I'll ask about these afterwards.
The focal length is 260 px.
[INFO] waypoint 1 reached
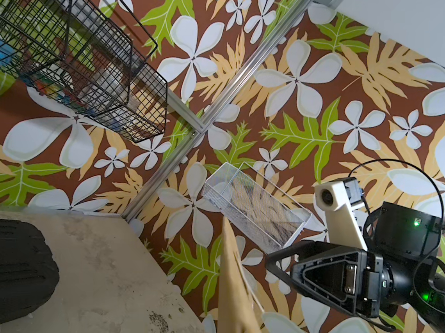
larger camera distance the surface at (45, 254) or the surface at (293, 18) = The surface at (293, 18)
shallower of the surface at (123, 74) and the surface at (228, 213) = The surface at (123, 74)
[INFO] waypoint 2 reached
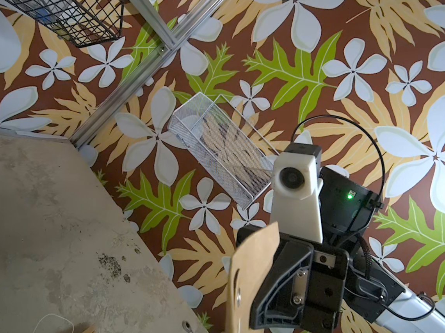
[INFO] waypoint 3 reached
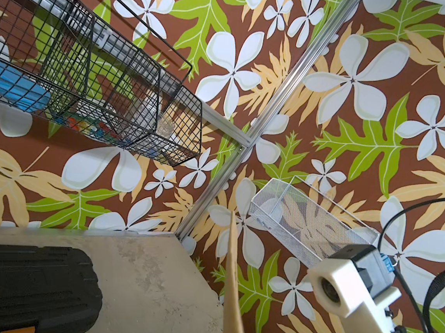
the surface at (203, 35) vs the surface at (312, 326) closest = The surface at (203, 35)
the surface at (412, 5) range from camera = 669 mm
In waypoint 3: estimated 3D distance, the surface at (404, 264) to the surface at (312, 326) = 253 mm
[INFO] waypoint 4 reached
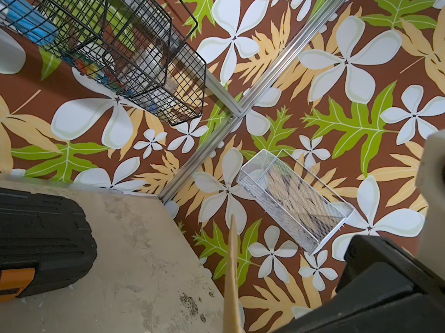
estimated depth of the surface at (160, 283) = 556 mm
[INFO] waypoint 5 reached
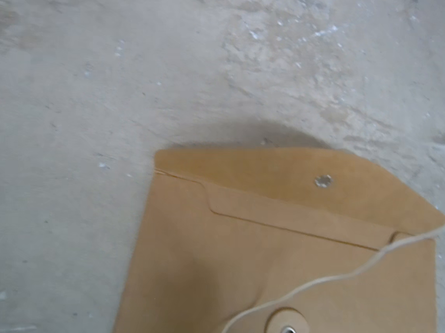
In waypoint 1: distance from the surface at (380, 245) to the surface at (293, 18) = 757 mm
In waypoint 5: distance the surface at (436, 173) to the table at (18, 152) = 253 mm
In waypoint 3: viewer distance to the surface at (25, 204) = 505 mm
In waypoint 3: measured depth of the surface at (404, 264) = 550 mm
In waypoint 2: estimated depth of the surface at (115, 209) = 655 mm
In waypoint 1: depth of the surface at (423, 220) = 332 mm
